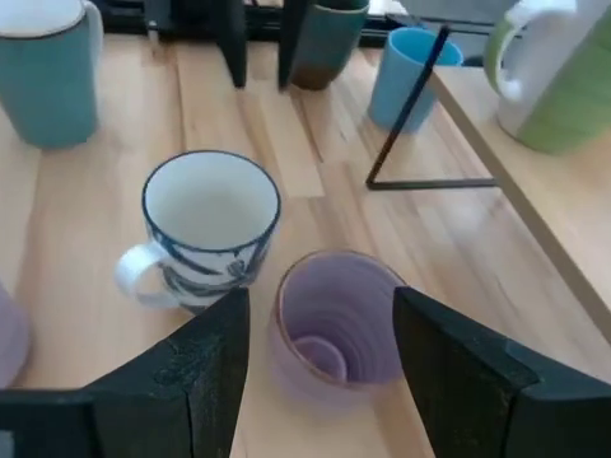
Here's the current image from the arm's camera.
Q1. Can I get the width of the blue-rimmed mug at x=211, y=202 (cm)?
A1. 8 cm

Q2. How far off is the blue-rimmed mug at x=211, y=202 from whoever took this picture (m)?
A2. 0.30 m

